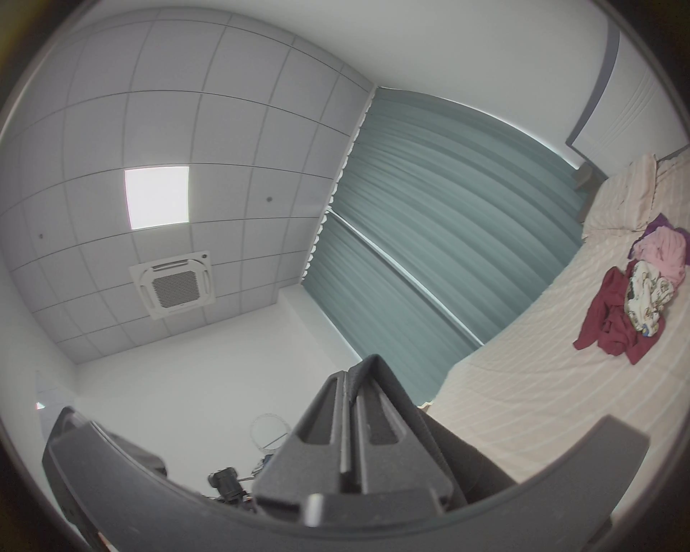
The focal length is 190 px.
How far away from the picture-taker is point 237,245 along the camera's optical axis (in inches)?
83.44

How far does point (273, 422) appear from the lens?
1.919 meters

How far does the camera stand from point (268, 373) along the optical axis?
2.405 m

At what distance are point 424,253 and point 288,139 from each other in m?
1.874

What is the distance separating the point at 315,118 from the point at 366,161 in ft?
2.603

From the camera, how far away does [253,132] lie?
136.8 centimetres

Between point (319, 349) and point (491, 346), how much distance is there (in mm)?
2290

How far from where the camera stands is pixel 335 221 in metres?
2.638

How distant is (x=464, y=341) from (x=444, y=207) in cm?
138.1

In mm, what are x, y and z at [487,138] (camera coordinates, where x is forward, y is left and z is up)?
(1150, -1276, 1225)

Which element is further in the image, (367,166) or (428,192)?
(367,166)

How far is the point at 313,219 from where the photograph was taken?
2.709 metres

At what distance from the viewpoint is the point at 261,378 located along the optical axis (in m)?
2.304

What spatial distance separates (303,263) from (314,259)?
0.252 metres

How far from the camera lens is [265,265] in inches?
105.75

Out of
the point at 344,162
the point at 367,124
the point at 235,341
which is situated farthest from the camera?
the point at 235,341

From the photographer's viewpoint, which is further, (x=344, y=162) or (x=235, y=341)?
(x=235, y=341)

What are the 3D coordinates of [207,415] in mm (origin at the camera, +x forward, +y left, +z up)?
(1653, 1735, -1756)

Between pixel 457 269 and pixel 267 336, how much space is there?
284.3 cm

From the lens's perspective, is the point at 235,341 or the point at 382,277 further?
the point at 235,341

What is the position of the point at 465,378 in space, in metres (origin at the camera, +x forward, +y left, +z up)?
(1.090, -0.871, -0.740)

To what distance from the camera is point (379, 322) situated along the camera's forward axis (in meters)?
2.446

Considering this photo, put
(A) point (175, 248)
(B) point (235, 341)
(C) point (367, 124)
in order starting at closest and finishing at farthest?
(A) point (175, 248), (C) point (367, 124), (B) point (235, 341)
